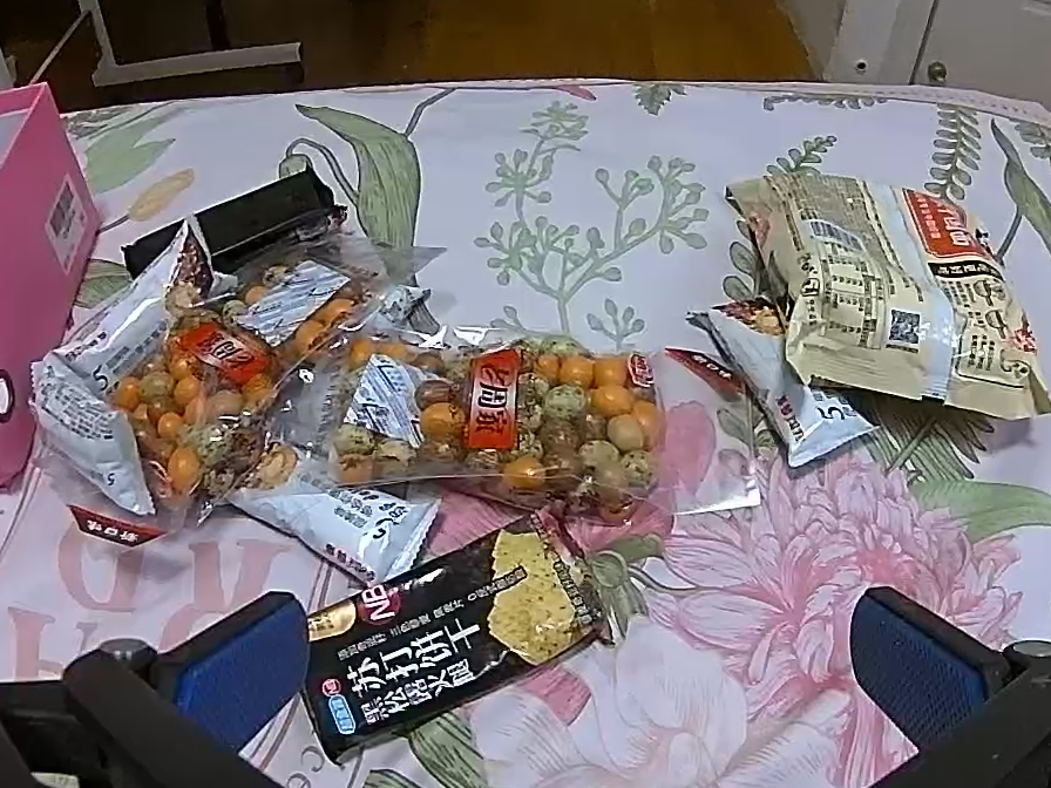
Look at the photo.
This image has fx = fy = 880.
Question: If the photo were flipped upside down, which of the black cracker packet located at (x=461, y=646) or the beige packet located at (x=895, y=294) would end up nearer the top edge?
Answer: the black cracker packet

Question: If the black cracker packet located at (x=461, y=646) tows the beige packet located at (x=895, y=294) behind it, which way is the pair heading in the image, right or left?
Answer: left

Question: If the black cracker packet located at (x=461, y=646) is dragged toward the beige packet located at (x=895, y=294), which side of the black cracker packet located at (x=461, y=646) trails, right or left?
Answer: left

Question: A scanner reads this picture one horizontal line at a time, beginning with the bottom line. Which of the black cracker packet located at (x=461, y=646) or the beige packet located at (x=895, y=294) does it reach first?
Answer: the black cracker packet

